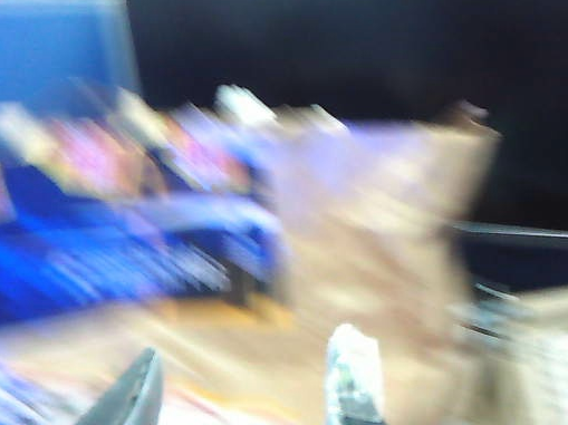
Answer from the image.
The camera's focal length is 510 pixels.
the blurred bag near (373, 224) side-to-side offset relative to the gripper: 2.6 in to the right
approach-axis distance from the fingertips to the blurred bag near (373, 224): 9.4 in
